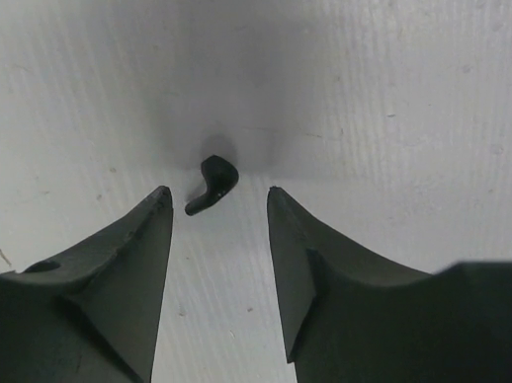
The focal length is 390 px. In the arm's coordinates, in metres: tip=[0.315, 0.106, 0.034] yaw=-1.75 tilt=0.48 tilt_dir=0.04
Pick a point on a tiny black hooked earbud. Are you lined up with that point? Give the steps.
Tiny black hooked earbud: pixel (220, 176)
Going straight down, the gripper lands at: (222, 184)
Error right in the picture: about -0.001 m
Error up in the picture: about 0.003 m
Picture right, in the arm's axes = (cos(yaw), sin(yaw)) = (cos(-1.75), sin(-1.75)) = (-0.178, -0.984)
Picture up, in the arm's axes = (-sin(yaw), cos(yaw)) = (0.984, -0.178)
Move = error right * picture right + error up * picture up = -0.001 * (-0.178, -0.984) + 0.003 * (0.984, -0.178) = (0.003, 0.000) m
Goal = tip + move = (0.315, 0.106) + (0.003, 0.000) = (0.318, 0.106) m
Distance to move = sqrt(0.003^2 + 0.000^2) = 0.003 m
Lined up (within 0.02 m)? 0.003 < 0.02, so yes
